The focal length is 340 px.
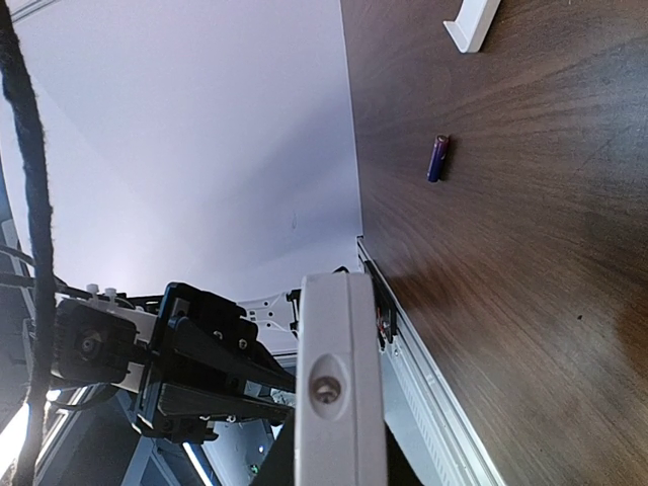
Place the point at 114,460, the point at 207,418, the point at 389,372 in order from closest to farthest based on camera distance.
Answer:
the point at 207,418 < the point at 389,372 < the point at 114,460

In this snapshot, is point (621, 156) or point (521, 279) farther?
point (521, 279)

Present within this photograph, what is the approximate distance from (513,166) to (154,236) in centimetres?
75.4

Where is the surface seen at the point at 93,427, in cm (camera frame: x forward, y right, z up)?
(246.1, -229.6, -182.3)

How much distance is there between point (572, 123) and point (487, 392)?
0.631ft

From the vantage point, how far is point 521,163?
0.157 metres

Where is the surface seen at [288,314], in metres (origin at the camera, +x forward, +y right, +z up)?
(0.535, -0.065, -0.116)

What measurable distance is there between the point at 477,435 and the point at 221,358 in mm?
214

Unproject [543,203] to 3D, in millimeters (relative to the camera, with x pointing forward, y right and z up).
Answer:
(145, 104, 18)

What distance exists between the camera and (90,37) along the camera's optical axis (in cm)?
57.6

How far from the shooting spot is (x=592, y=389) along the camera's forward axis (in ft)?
0.365

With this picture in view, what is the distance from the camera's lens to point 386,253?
1.687ft

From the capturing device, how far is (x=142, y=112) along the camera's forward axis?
0.643 metres

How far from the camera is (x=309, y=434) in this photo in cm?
5.0

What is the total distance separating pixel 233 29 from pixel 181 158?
29.8 centimetres

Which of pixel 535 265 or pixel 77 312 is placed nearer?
pixel 77 312

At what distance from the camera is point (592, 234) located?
112 millimetres

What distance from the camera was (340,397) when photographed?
0.181 feet

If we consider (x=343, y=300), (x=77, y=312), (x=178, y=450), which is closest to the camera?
(x=343, y=300)

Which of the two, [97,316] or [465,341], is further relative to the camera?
[465,341]

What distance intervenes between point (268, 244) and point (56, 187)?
1.904ft

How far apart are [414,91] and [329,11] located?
466 millimetres

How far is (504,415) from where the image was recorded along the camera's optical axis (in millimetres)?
190
